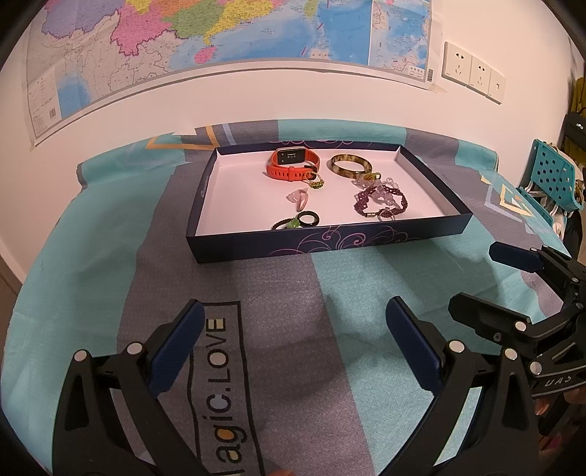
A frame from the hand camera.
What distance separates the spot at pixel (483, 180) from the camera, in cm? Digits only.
34.1
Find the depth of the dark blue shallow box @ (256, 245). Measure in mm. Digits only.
180
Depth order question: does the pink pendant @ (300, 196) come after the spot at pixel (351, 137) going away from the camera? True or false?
false
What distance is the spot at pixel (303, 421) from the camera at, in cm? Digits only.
10.0
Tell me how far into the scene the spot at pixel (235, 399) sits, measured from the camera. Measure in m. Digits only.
0.108
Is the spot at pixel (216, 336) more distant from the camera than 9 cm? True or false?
true
